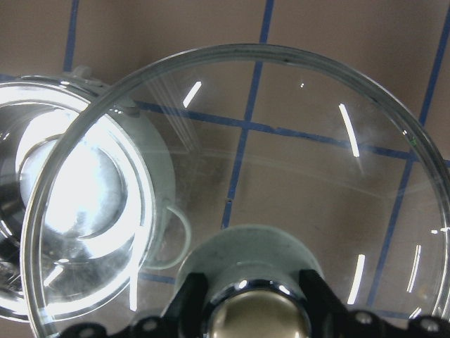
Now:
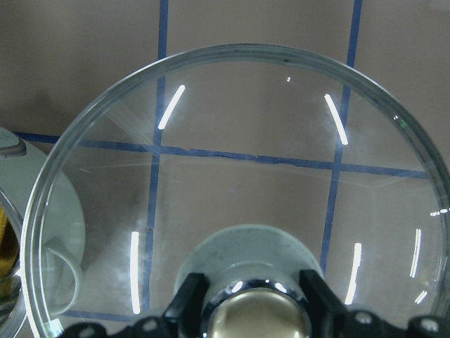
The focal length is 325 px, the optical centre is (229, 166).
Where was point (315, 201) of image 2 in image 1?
[387, 189]
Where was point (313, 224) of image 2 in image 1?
[383, 210]
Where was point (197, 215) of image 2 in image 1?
[275, 192]
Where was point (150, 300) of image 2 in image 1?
hidden
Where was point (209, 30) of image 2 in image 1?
[309, 15]
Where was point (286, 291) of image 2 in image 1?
moved
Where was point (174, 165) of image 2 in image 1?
[258, 142]
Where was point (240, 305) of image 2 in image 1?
moved
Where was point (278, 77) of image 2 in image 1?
[370, 67]
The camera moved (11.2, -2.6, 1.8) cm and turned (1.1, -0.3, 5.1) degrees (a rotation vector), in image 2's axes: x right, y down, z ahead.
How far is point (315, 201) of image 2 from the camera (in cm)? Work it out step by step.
Same point in image 1: (387, 189)
Lens distortion: small
Without the rotation = (387, 189) rotated by (-1.1, 0.3, -5.1) degrees = (391, 181)
Parallax in x = 391 - 315 = 76 px
Pixels from centre = 391 - 229 = 162 px
Depth = (focal length · move right - pixels from centre · move ahead) / parallax = (325 · 11.2 - 162 · 1.8) / 76 = (3640 - 291.6) / 76 = 3348.4 / 76 = 44.1 cm
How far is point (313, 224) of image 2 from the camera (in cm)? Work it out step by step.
Same point in image 1: (383, 210)
Lens distortion: small
Without the rotation = (383, 210) rotated by (-1.1, 0.3, -5.1) degrees = (389, 202)
Parallax in x = 389 - 313 = 76 px
Pixels from centre = 389 - 229 = 160 px
Depth = (focal length · move right - pixels from centre · move ahead) / parallax = (325 · 11.2 - 160 · 1.8) / 76 = (3640 - 288) / 76 = 3352 / 76 = 44.1 cm
